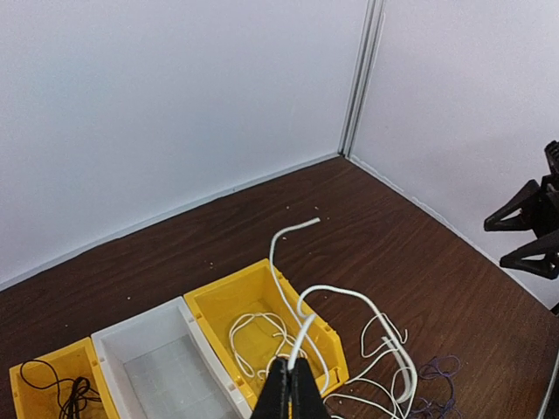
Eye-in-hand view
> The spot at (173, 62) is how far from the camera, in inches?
approx. 15.6 in
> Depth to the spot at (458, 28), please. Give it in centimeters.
approx. 44.8 cm
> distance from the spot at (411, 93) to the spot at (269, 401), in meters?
approx. 0.703 m
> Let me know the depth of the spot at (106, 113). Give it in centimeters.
approx. 37.3 cm
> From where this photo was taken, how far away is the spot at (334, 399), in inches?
approx. 12.4 in
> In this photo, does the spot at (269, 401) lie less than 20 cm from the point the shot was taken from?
yes
